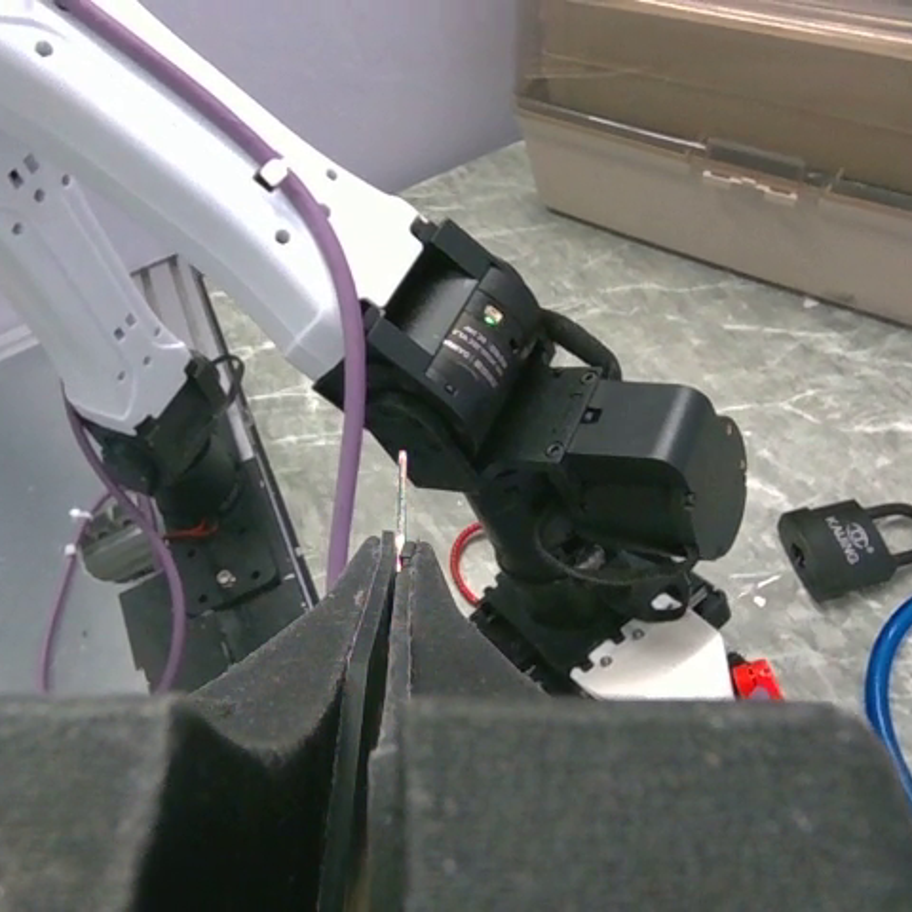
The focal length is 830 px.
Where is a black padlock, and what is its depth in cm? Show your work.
Position in the image: (836, 550)
Edges: (849, 503), (875, 584)
Apparent size = √((875 - 849)² + (584 - 503)²) = 85 px
Physical size ≈ 5.1 cm
Distance = focal length · physical size / apparent size = 830 · 5.1 / 85 = 49.8 cm
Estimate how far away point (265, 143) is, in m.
0.29
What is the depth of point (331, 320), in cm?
29.4
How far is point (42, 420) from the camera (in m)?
0.72
